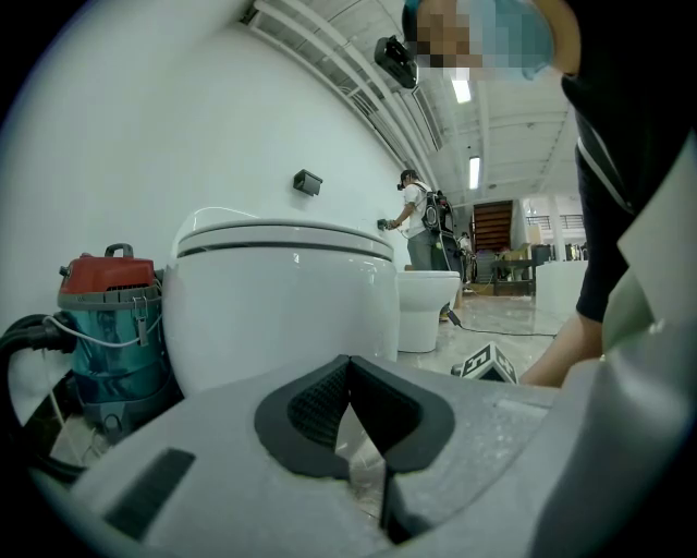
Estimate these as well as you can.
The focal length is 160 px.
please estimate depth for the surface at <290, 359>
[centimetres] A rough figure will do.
Roughly 13 centimetres.
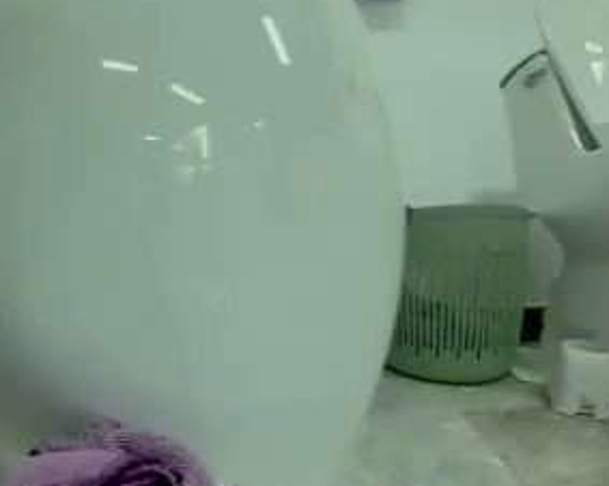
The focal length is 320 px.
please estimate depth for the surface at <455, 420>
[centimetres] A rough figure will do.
Roughly 44 centimetres.
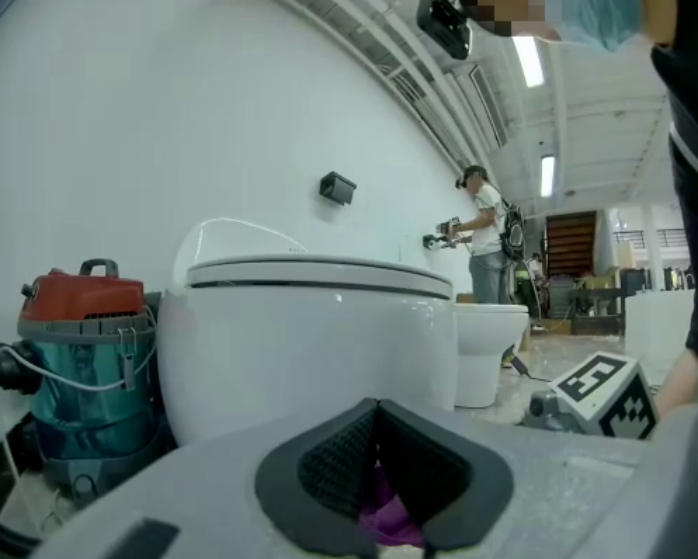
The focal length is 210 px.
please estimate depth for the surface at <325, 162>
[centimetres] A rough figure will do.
Roughly 118 centimetres.
